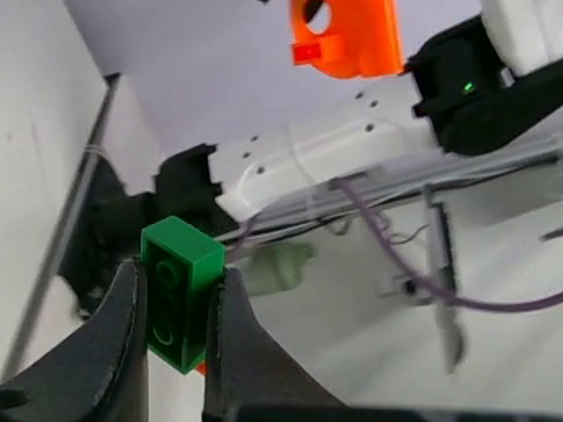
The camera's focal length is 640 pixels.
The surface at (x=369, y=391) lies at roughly 1.43m from the camera.
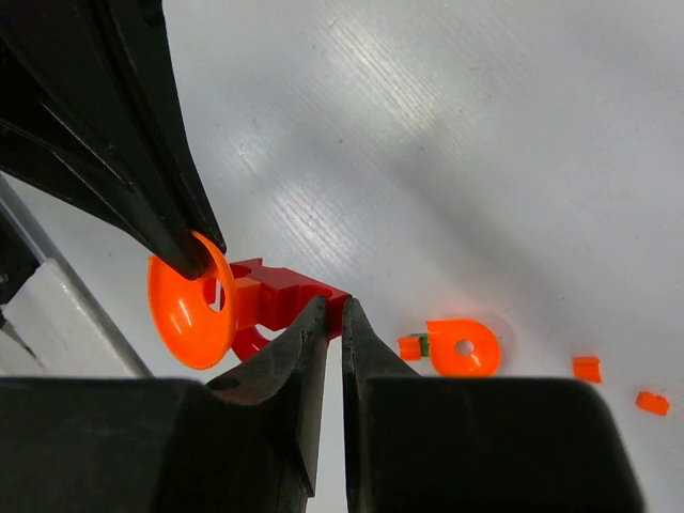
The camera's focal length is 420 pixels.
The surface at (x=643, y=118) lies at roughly 0.27m from the camera.
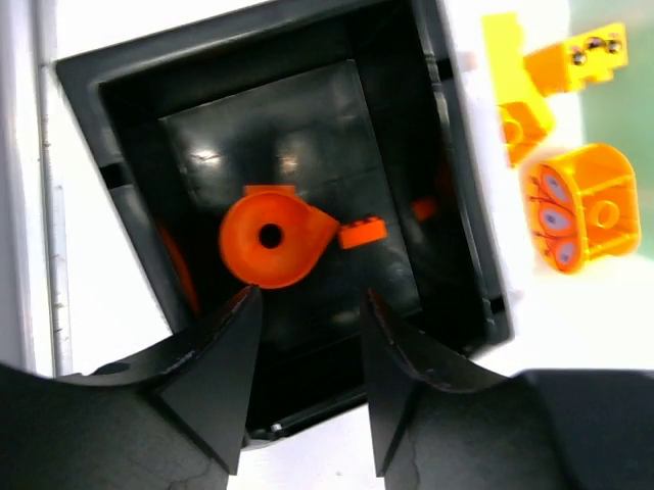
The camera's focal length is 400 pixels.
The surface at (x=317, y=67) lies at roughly 0.19m from the camera.
